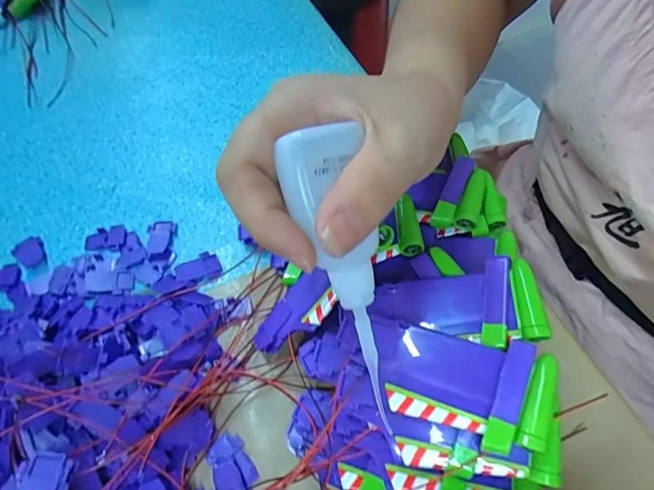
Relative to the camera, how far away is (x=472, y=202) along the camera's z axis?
0.23 m

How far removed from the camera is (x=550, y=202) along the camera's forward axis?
32.9cm

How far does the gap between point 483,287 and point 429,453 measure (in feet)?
0.25

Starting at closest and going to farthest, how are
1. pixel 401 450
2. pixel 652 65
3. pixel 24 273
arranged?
pixel 401 450, pixel 652 65, pixel 24 273

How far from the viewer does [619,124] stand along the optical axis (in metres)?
0.23

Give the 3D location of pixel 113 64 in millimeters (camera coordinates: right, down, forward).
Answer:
(-178, -151, 364)

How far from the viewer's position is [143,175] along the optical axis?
1.014 feet

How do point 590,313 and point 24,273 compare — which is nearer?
point 24,273

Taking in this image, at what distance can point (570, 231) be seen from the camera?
12.30 inches

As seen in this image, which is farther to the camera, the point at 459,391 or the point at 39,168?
the point at 39,168

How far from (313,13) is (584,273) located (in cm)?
31.3

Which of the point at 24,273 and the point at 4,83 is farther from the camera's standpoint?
the point at 4,83

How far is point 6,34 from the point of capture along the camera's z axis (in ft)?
1.23

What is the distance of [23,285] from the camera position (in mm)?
264

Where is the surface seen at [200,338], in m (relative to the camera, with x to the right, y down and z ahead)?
(-0.071, 0.052, 0.242)

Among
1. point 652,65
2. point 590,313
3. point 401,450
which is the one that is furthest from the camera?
point 590,313

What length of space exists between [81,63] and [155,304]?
245mm

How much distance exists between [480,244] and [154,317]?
0.18 m

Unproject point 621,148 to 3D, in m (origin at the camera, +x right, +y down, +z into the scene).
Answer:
(0.154, -0.050, 0.227)

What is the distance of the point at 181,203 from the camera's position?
297 mm

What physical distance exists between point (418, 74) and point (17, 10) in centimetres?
37.6

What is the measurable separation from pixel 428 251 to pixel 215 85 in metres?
0.23

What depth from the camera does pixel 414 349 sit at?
0.19 meters
